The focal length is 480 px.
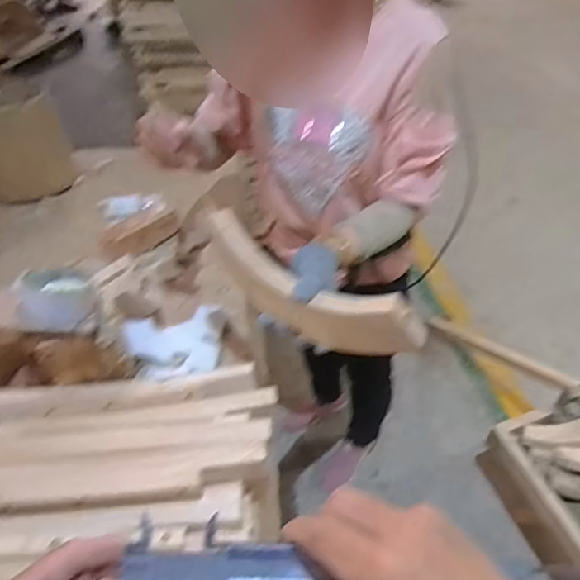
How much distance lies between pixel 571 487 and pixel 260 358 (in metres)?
0.85

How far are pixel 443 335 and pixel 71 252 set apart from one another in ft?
4.20

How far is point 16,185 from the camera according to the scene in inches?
43.77

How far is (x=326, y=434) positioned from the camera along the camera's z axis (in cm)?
157.4

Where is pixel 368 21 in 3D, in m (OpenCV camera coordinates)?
(0.111, -0.372, 0.683)

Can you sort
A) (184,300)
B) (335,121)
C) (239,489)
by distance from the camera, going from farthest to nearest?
(184,300)
(335,121)
(239,489)

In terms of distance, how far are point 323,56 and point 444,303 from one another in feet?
4.42

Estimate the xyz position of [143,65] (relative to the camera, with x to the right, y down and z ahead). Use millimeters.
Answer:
(-492, -760, 1733)

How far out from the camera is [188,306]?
0.90 m

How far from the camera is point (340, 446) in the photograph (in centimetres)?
144.9

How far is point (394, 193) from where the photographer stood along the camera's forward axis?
29.72 inches

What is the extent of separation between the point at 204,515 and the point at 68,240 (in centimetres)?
78.2

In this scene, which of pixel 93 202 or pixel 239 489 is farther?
pixel 93 202

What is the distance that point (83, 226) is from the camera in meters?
1.13

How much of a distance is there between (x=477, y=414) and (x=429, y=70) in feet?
4.00

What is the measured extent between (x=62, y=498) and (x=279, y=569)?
1.235 ft

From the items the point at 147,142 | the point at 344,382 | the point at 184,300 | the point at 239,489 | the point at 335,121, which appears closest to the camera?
the point at 239,489

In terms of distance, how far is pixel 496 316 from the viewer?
6.543 ft

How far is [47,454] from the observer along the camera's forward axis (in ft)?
1.96

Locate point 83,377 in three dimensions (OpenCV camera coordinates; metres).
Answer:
(-0.313, 0.136, 0.751)

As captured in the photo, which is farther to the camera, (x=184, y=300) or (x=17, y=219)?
(x=17, y=219)

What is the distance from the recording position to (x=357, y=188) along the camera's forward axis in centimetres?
79.5

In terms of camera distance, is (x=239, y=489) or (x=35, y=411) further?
(x=35, y=411)
